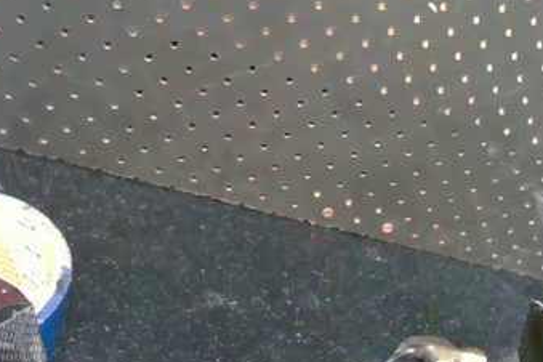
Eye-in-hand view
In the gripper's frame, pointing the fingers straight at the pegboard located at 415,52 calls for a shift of 3.2 inches to the right and 1.2 inches down.
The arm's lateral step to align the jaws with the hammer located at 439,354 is 3.6 inches to the right.
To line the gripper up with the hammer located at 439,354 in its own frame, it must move 7.0 inches down.
